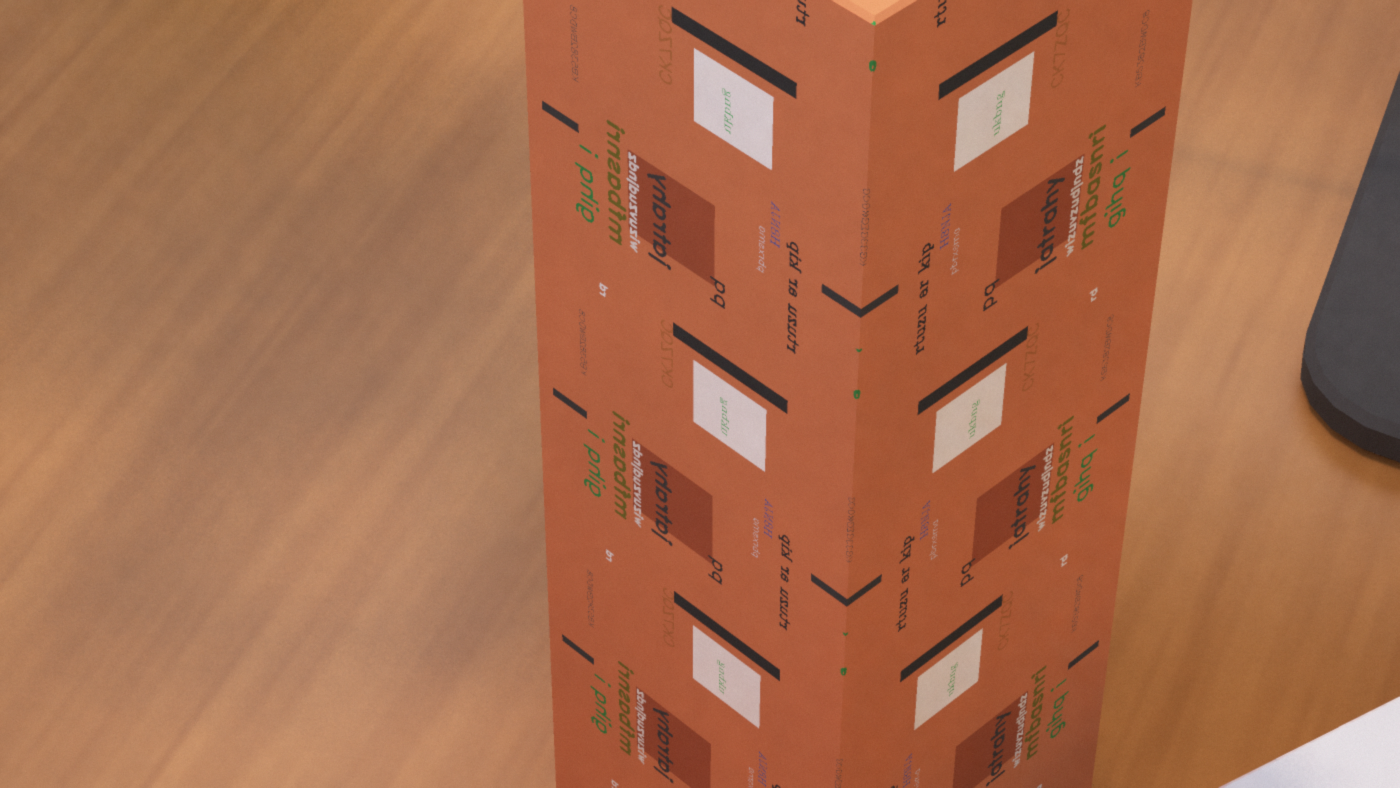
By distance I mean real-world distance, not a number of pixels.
Distance (the point at [1149, 175], the point at [1136, 484]) = 0.181 metres
nearest to cam (the point at [344, 786]|the point at [950, 417]) = the point at [950, 417]
the point at [1136, 484] or the point at [835, 417] in front = the point at [835, 417]
